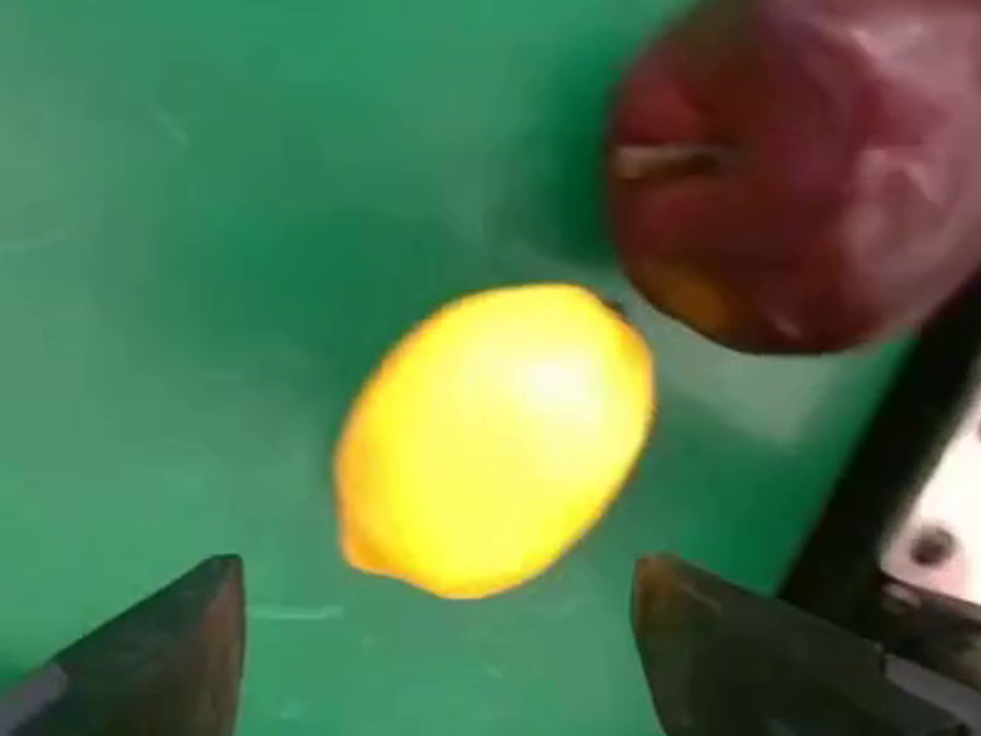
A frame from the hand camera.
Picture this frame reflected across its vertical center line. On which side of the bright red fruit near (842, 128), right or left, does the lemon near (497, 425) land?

right

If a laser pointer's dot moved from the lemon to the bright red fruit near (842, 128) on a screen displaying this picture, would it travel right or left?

right

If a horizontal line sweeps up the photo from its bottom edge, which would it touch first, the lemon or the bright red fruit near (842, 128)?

the lemon

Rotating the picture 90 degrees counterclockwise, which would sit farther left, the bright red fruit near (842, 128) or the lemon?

the bright red fruit

